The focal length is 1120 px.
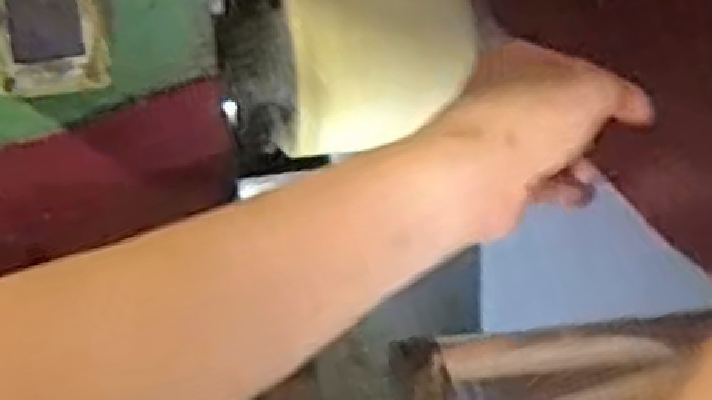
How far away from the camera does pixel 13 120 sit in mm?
413

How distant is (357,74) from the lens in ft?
2.236

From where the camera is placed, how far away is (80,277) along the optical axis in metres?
0.377

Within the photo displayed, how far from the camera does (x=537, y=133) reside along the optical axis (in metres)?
0.444

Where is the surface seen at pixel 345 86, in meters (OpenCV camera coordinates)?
(-0.007, -0.069, 0.682)

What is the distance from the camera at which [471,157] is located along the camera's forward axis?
0.425 m

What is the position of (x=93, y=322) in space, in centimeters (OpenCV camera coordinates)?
(-8.8, 4.1, 36.8)

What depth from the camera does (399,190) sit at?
0.415m

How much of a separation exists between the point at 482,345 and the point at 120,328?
0.154 meters

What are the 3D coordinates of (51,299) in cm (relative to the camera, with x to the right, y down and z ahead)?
(-10.2, 3.4, 36.8)

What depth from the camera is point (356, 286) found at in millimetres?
411

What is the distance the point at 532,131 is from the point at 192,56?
5.29 inches

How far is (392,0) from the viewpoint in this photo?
679 mm

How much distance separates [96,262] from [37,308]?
0.029m

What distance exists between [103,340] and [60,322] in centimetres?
1.6

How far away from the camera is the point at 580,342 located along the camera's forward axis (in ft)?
1.512

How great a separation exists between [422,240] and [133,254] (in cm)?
11.0
